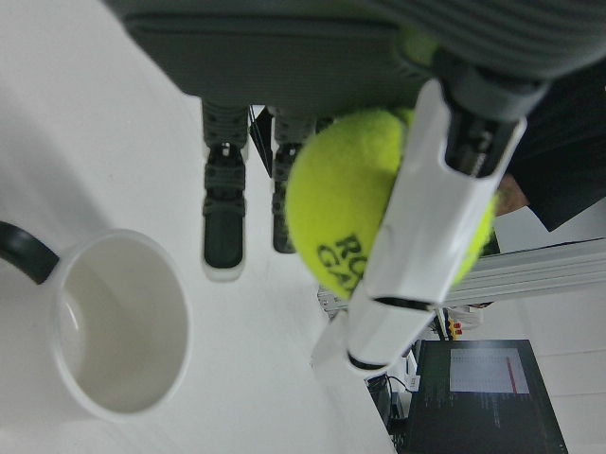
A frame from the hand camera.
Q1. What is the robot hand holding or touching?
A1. A yellow-green ball

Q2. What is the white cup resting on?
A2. A white surface

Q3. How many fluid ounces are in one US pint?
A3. 16 fluid ounces

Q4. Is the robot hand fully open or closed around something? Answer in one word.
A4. Closed

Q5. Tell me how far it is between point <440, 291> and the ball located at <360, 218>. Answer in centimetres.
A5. approx. 2.4 cm

